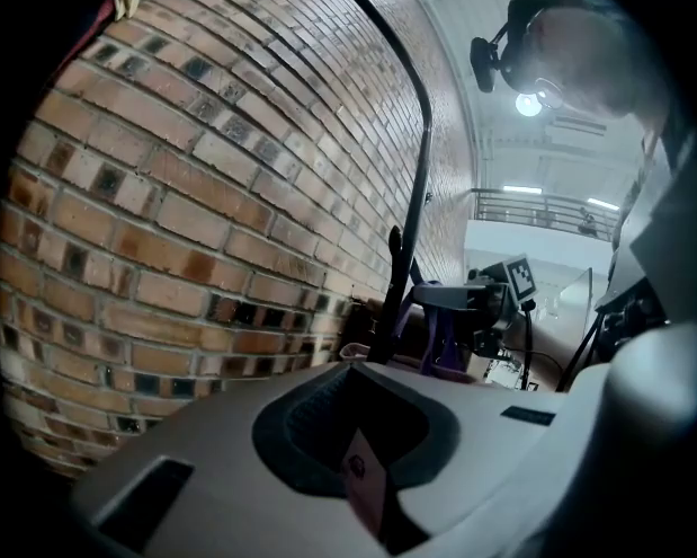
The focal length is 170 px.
Find which of pixel x=355, y=191 and pixel x=444, y=272 lies farther from the camera.

Pixel x=444, y=272

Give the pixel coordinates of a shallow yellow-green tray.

Shallow yellow-green tray not visible

How far is pixel x=502, y=277 located from pixel x=493, y=195? No need to be exact.

Around 470 cm

Point to any pole, then give the depth in centimetres.

x=413, y=214, 26 cm

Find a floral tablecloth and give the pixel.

Can't see any floral tablecloth

